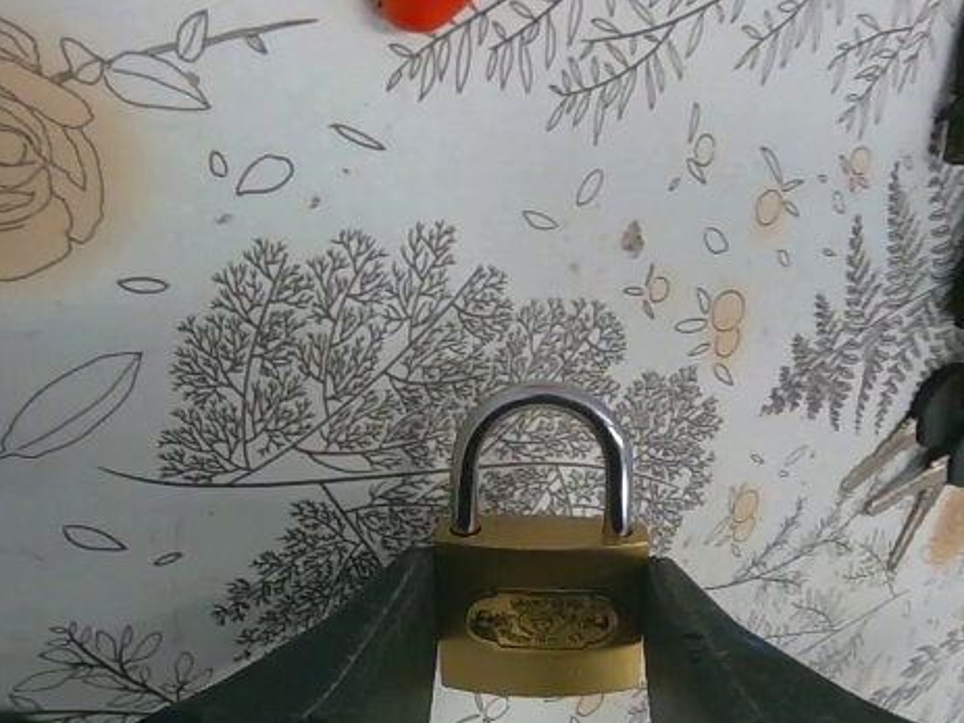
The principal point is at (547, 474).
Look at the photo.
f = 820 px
Input: Where is the brass padlock located with respect to the camera? Answer as x, y, z in millimeters, with axes x right, y down, z forward.
Output: (-2, 20, 139)
